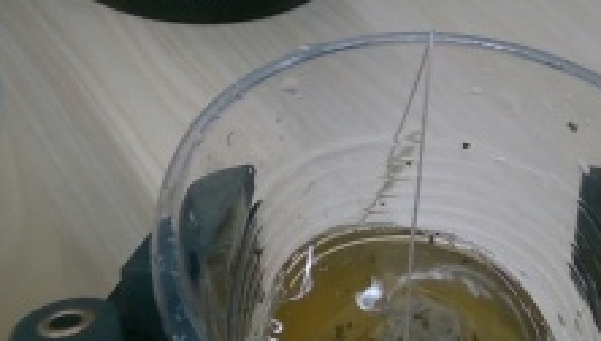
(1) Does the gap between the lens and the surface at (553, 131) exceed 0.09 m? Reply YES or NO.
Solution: YES
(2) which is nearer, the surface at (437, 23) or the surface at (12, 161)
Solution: surface at (12, 161)
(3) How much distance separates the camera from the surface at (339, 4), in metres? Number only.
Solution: 0.348
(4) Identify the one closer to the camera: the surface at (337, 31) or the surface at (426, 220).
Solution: surface at (426, 220)
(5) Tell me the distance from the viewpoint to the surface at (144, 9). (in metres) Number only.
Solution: 0.318
